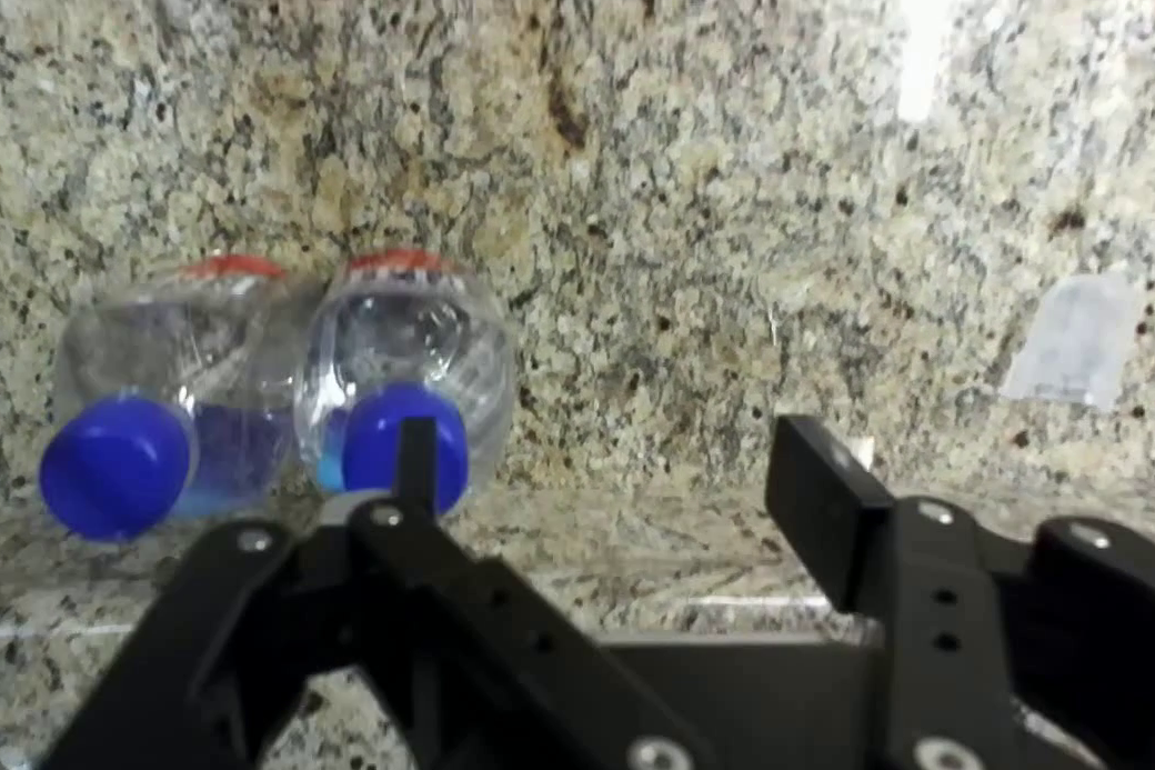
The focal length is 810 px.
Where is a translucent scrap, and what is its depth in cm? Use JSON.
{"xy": [1076, 343], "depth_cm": 38.8}
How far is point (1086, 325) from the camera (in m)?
0.39
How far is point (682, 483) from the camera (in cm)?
39.3
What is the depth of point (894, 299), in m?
0.38
